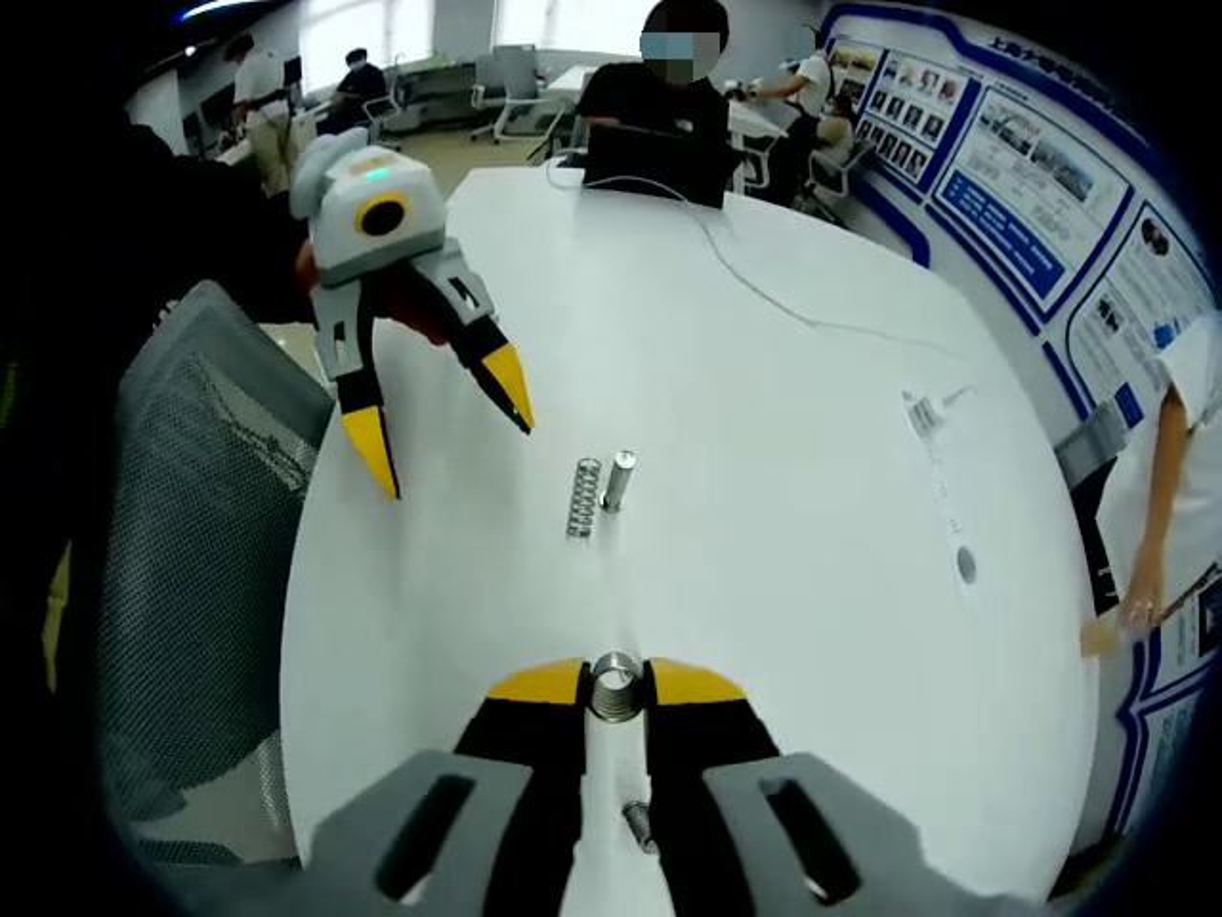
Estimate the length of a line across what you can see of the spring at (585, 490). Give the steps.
Real size ≈ 5.1 cm
Opposite edges: (578, 535), (590, 459)
Size in the image = √((590 - 578)² + (535 - 459)²) = 77 px
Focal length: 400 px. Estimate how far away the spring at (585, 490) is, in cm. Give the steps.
Distance = focal length × real size / size in the image = 400 × 5.1 / 77 = 26.5 cm
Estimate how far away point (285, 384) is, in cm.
22.6
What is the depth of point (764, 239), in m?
0.508
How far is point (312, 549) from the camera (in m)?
0.218
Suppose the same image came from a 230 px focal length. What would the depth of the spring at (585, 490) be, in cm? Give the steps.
Distance = focal length × real size / size in the image = 230 × 5.1 / 77 = 15.2 cm
